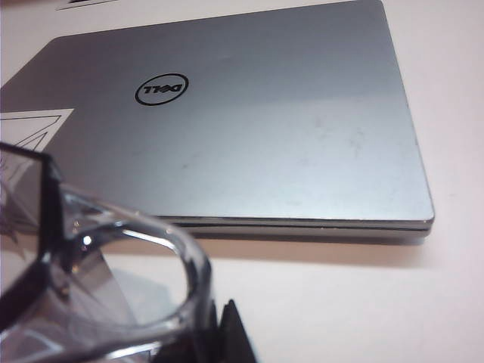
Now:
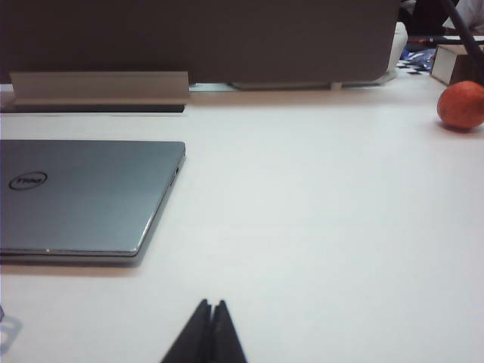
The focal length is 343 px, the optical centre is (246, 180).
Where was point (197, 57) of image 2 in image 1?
out of view
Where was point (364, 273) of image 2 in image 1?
out of view
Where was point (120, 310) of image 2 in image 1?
[439, 349]
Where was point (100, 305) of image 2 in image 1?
[389, 333]
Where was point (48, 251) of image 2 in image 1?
[251, 220]
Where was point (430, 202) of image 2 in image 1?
out of view
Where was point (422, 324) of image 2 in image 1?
out of view
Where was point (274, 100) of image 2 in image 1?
out of view
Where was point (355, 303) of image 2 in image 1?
out of view
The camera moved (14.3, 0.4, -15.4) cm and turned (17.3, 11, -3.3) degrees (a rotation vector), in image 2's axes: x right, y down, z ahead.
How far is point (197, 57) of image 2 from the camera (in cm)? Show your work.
Same point in image 1: out of view, so can't triangulate
Estimated depth ≈ 70.3 cm
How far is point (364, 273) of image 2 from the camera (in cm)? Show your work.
Same point in image 1: out of view, so can't triangulate
Estimated depth ≈ 30.3 cm
